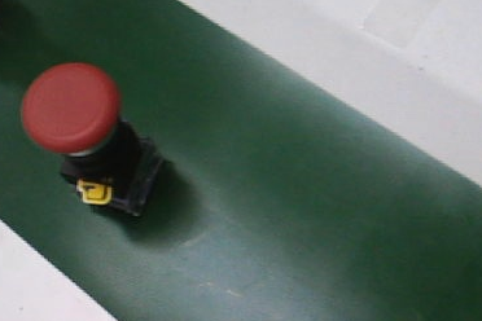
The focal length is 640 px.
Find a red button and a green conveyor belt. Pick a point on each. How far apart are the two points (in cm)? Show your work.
Red button: at (73, 101), depth ≈ 23.8 cm
Green conveyor belt: at (294, 221), depth ≈ 28.6 cm
Difference in the image plane ≈ 10.0 cm
Depth difference = 28.6 - 23.8 = 4.8 cm
Distance = √(difference in the image plane² + depth difference²) = √(10.0² + 4.8²) = 11.1 cm
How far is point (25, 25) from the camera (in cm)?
34.4
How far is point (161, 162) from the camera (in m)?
0.30
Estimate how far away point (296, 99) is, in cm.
30.5
